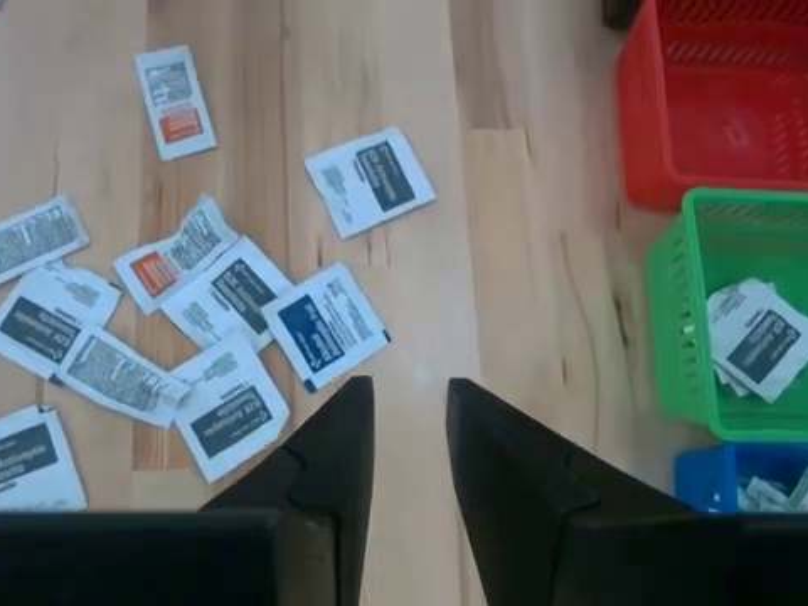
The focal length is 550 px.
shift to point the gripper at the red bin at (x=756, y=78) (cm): 22.7 right, 6.9 up
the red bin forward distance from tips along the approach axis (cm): 25.7
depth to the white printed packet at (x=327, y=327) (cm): 28.2
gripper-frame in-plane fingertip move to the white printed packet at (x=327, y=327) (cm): 2.8 left, 5.4 down
